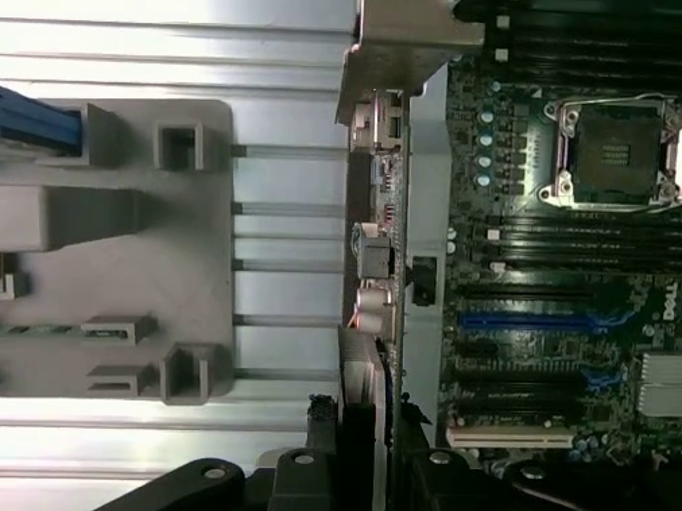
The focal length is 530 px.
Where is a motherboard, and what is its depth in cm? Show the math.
Position in the image: (607, 277)
Edges: (605, 28), (605, 460)
Span in pixels = 460 − 28 = 432 px
Real span ≈ 29.9 cm
Depth = focal length × real span / span in pixels = 530 × 29.9 / 432 = 36.7 cm
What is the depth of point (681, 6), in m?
0.332
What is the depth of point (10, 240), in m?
0.225
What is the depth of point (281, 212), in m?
0.371
